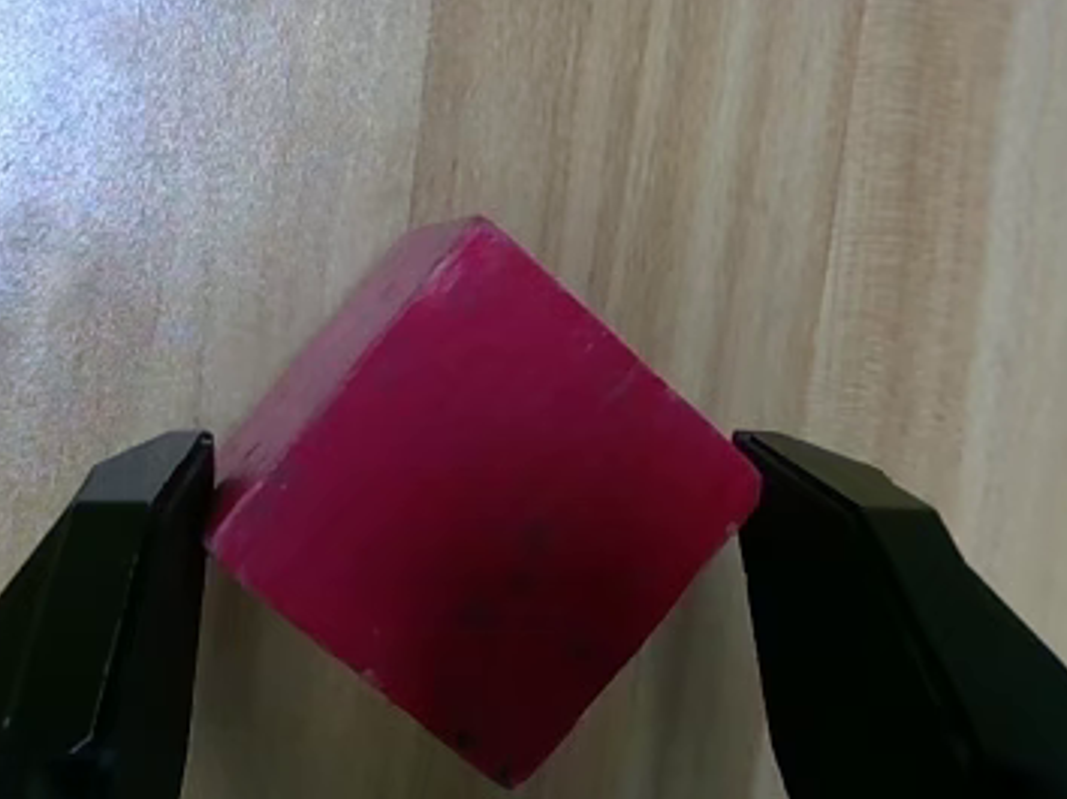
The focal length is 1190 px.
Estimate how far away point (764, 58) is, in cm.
15.2
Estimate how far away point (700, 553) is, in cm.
11.2
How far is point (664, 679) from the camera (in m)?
0.159
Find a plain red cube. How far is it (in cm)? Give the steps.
Pixel: (489, 505)
Edges: (338, 657), (610, 330)
Apparent size = sqrt((610 - 338)^2 + (657 - 330)^2) = 425 px
Real size: about 4.0 cm
Depth = focal length * real size / apparent size = 1190 * 4.0 / 425 = 11.2 cm
